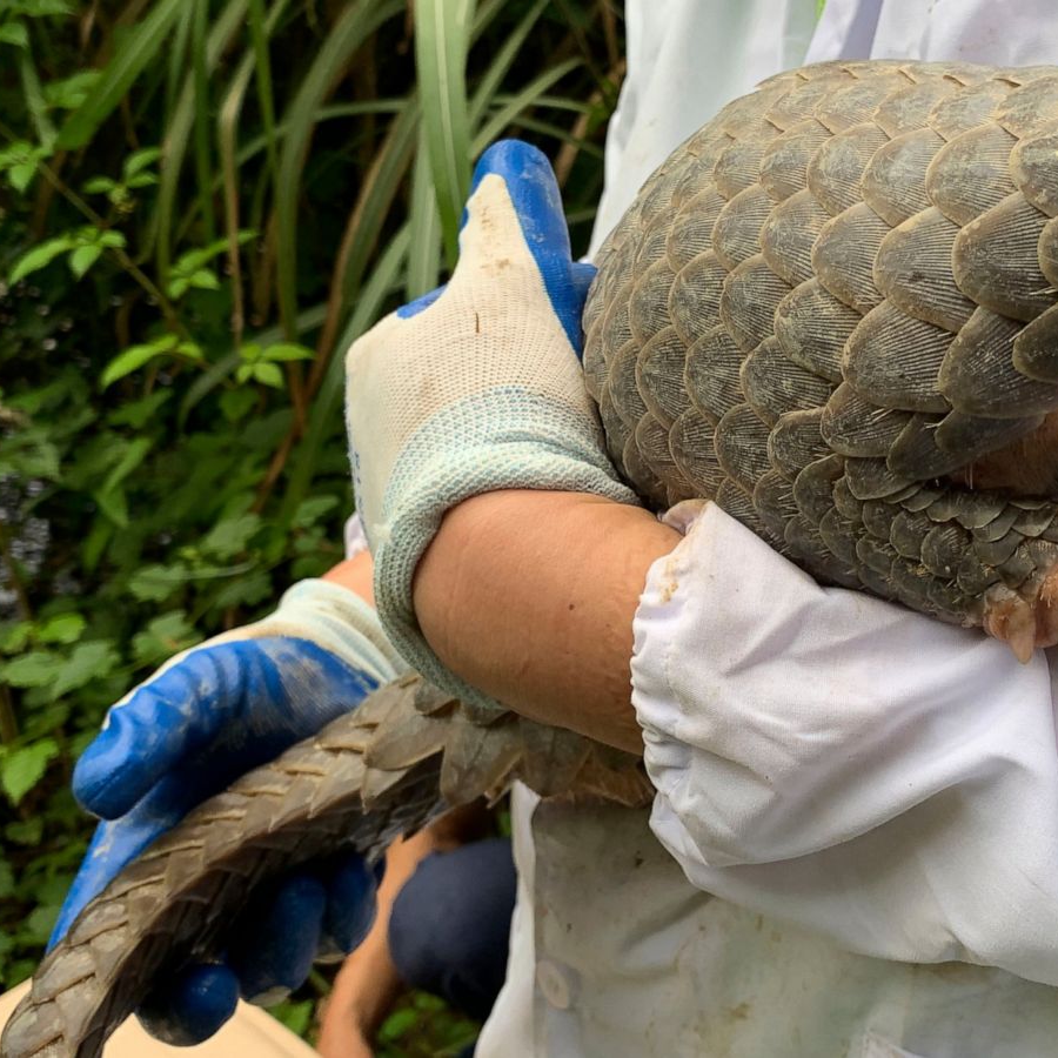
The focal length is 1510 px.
What's the depth to the spot at x=815, y=325?
(1) 26.1cm
(2) 58.0cm
(3) 38.9cm
Answer: 3
Distance of the spot at x=1015, y=810 from the lens?
(1) 22.3cm
(2) 115.5cm
(3) 66.8cm
(4) 38.6cm
Answer: 4
Distance, the blue rubber glove at x=477, y=388 to the spot at x=1015, y=810?
(1) 21.7cm
(2) 35.4cm
Answer: 1
What's the range from the camera to the blue rubber glove at x=477, y=388?
(1) 99.8cm
(2) 11.9cm
(3) 49.2cm
(4) 24.2cm
Answer: 3
depth from camera for the spot at x=955, y=446
(1) 38.1cm
(2) 27.2cm
Answer: 1
What's the camera's distance to the spot at x=885, y=741?
(1) 6.6cm
(2) 12.0cm
(3) 39.5cm
(4) 21.7cm
Answer: 3
How much distance lies between the spot at x=885, y=741 and the spot at x=955, y=446, point to point?
(1) 7.9cm
(2) 16.2cm
Answer: 1
